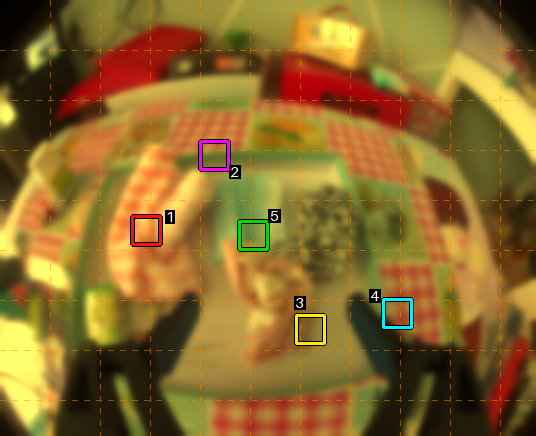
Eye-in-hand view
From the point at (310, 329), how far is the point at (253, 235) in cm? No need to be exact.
10 centimetres
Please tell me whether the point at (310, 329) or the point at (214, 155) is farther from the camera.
the point at (214, 155)
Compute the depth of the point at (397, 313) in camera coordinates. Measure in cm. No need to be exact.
17 centimetres
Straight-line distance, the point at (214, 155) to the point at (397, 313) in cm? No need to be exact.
26 centimetres
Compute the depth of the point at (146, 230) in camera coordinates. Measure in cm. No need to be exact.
15 centimetres
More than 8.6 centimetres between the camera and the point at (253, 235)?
yes
